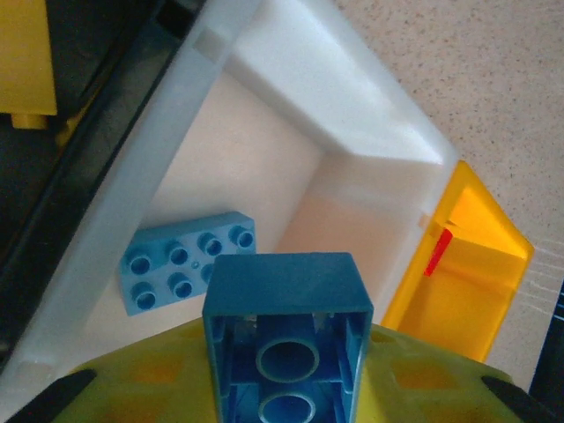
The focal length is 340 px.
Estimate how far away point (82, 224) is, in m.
0.078
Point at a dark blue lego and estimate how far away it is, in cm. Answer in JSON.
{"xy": [284, 286], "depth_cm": 7.1}
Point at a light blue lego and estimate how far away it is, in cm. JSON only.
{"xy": [186, 262], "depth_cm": 15.1}
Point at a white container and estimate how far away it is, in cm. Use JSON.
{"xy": [352, 132], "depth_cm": 16.1}
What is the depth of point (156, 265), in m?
0.146
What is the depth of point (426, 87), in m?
0.247
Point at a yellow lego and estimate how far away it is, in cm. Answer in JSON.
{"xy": [25, 62], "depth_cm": 9.9}
